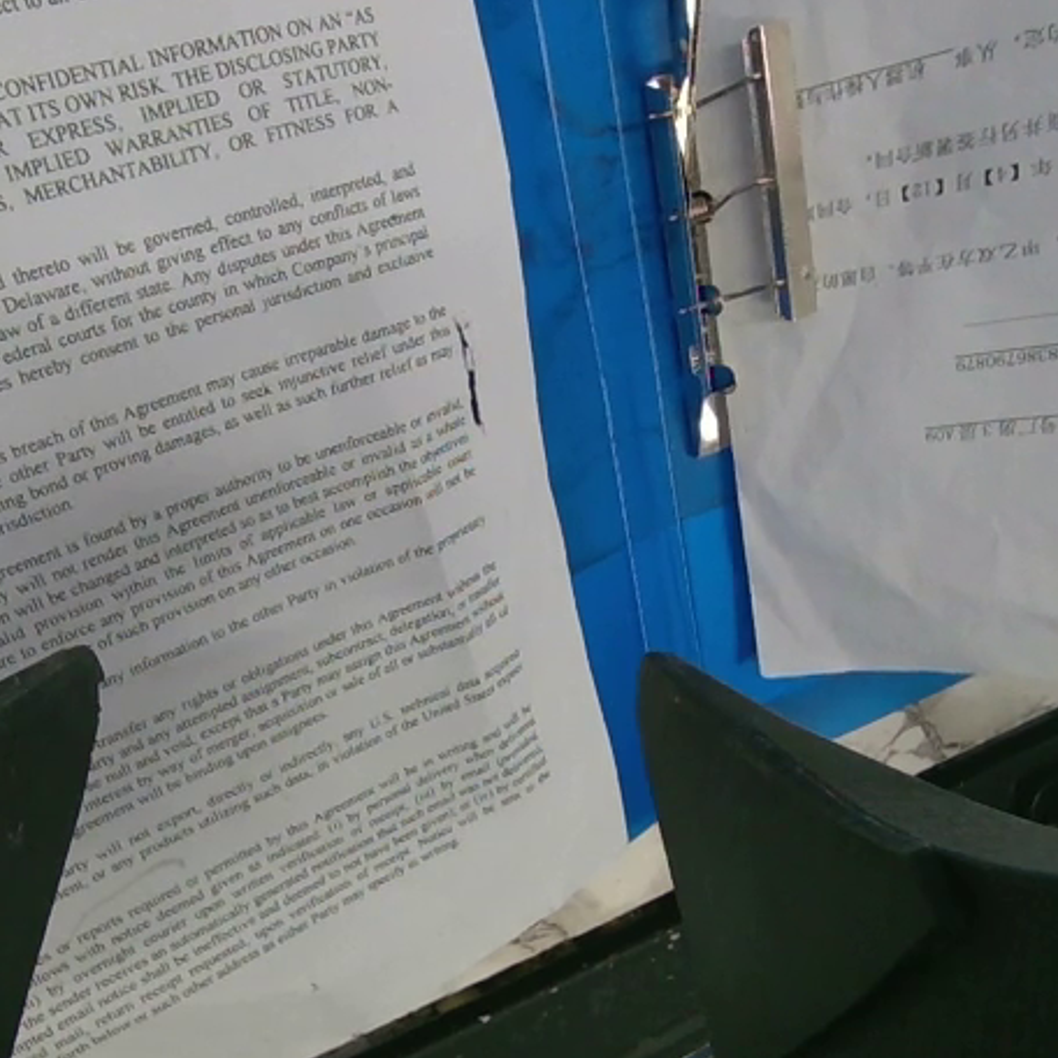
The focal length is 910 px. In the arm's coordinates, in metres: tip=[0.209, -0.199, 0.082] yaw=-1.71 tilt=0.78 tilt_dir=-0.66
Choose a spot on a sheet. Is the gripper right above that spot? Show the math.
Sheet: at (91, 312)
Where the gripper would land: (254, 586)
Error right in the image ≈ -0.031 m
Error up in the image ≈ 0.059 m
Image right, in the arm's axes = (cos(yaw), sin(yaw)) = (cos(-1.71), sin(-1.71)) = (-0.139, -0.990)
Image up, in the arm's axes = (-sin(yaw), cos(yaw)) = (0.990, -0.139)
Move = error right · image right + error up · image up = -0.031 · (-0.139, -0.990) + 0.059 · (0.990, -0.139) = (0.063, 0.022) m
New position = tip + move = (0.209, -0.199) + (0.063, 0.022) = (0.272, -0.177) m
Length of the move = √(0.063² + 0.022²) = 0.067 m
Lined up (within 0.02 m)? 0.067 ≥ 0.02, so no
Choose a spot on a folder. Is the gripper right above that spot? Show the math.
Folder: at (592, 70)
Where the gripper would land: (254, 586)
Error right in the image ≈ 0.090 m
Error up in the image ≈ 0.119 m
Image right, in the arm's axes = (cos(yaw), sin(yaw)) = (cos(-1.71), sin(-1.71)) = (-0.139, -0.990)
Image up, in the arm's axes = (-sin(yaw), cos(yaw)) = (0.990, -0.139)
Move = error right · image right + error up · image up = 0.090 · (-0.139, -0.990) + 0.119 · (0.990, -0.139) = (0.105, -0.106) m
New position = tip + move = (0.209, -0.199) + (0.105, -0.106) = (0.314, -0.305) m
Length of the move = √(0.105² + (-0.106)²) = 0.149 m
Lined up (within 0.02 m)? 0.149 ≥ 0.02, so no
